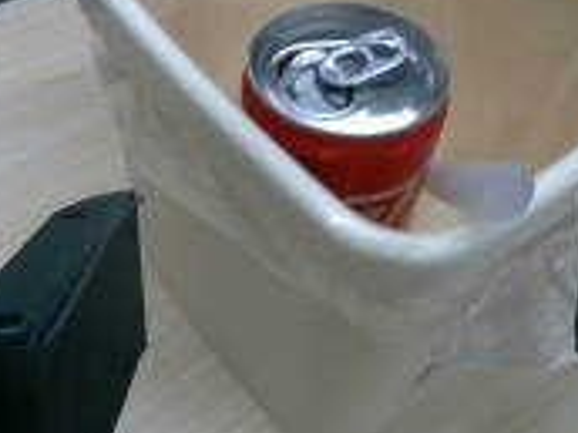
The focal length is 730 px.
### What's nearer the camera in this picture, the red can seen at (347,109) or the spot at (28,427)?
spot at (28,427)

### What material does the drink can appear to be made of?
The can appears to be made of metal.

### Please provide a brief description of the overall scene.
A red drink can with a pull tab stands upright beside the rounded corner of a white, open-topped container, and a translucent liner is folded over the container's rim. The surface below has a light, wood-like appearance. A dark gripper finger is visible at the left side of the view.

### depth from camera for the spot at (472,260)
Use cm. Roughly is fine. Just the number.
17

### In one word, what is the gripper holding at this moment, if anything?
Nothing

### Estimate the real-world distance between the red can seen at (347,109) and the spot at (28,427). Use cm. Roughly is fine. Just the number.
13

